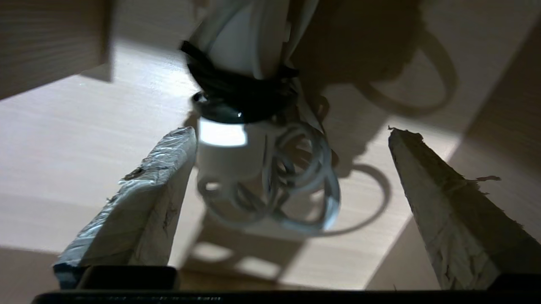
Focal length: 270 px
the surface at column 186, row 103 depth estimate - 20 cm
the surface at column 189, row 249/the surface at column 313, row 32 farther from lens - the surface at column 189, row 249
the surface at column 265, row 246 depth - 25 cm
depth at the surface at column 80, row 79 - 18 cm
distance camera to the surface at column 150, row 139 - 20 cm
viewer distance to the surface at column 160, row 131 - 20 cm
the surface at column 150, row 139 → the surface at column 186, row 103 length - 4 cm
